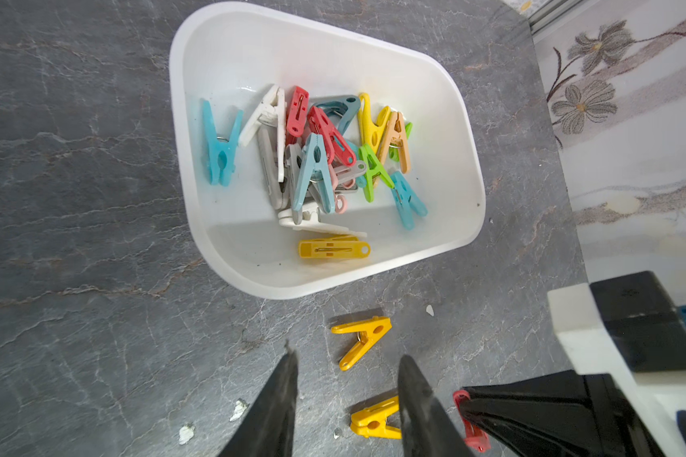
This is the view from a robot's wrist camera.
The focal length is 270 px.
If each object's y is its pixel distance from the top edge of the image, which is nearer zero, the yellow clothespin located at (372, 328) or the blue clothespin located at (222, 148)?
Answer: The blue clothespin
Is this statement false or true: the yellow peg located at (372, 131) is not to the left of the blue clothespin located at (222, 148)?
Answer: True
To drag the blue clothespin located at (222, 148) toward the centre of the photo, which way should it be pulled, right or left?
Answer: Right
